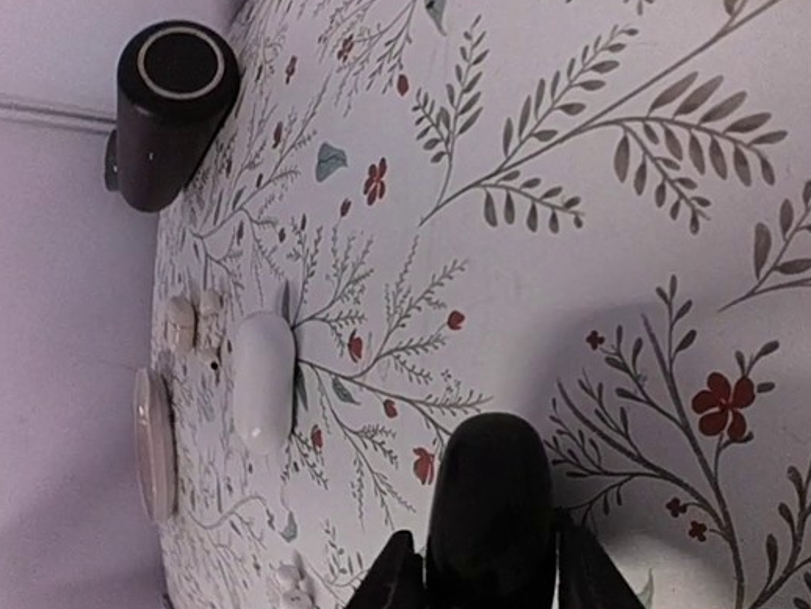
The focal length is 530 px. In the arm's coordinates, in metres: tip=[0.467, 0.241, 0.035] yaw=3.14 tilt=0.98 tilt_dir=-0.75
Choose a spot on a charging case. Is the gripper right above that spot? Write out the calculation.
Charging case: pixel (489, 508)
Going straight down, the gripper lands at: (489, 550)
Error right in the picture ≈ 0.010 m
Error up in the picture ≈ 0.012 m
Picture right, in the arm's axes = (cos(yaw), sin(yaw)) = (cos(3.14), sin(3.14)) = (-1.000, 0.002)
Picture up, in the arm's axes = (-sin(yaw), cos(yaw)) = (-0.002, -1.000)
Move = error right × picture right + error up × picture up = 0.010 × (-1.000, 0.002) + 0.012 × (-0.002, -1.000) = (-0.010, -0.012) m
Target = tip + move = (0.467, 0.241) + (-0.010, -0.012) = (0.457, 0.229) m
Distance to move = √((-0.010)² + (-0.012)²) = 0.016 m
Lined up (within 0.02 m)? 0.016 < 0.02, so yes
